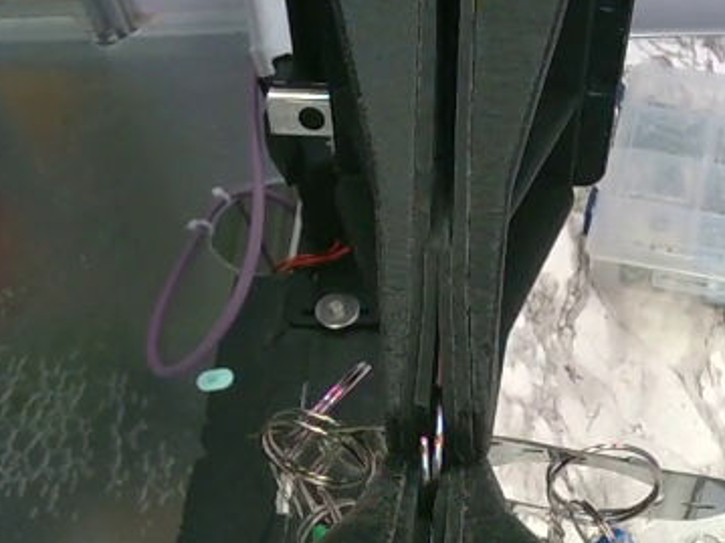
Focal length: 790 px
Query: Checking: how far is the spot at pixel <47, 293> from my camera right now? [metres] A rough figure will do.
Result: It's about 0.61 metres away.
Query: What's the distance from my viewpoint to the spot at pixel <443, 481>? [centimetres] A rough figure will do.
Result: The depth is 12 centimetres.
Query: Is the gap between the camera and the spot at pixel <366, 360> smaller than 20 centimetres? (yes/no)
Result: No.
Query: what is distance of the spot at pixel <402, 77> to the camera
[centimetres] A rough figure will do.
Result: Somewhere near 13 centimetres.
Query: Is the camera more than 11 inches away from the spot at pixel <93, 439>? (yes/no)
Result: Yes.
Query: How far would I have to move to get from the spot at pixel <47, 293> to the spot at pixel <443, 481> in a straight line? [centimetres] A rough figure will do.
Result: approx 54 centimetres
